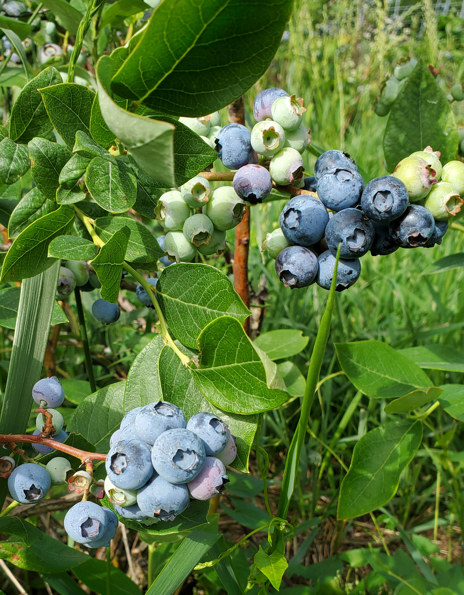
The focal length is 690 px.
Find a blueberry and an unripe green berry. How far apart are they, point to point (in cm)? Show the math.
Blueberry: pixel (178, 456), depth ≈ 18.2 cm
Unripe green berry: pixel (416, 176), depth ≈ 21.8 cm
Offset in the image plane ≈ 10.9 cm
Depth offset = 21.8 − 18.2 = 3.6 cm
Distance = √(offset in the image plane² + depth offset²) = √(10.9² + 3.6²) = 11.5 cm
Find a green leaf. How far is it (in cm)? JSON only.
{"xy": [138, 131], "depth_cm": 16.1}
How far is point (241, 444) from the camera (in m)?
0.211
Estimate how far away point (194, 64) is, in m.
0.178
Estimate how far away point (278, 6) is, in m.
0.164
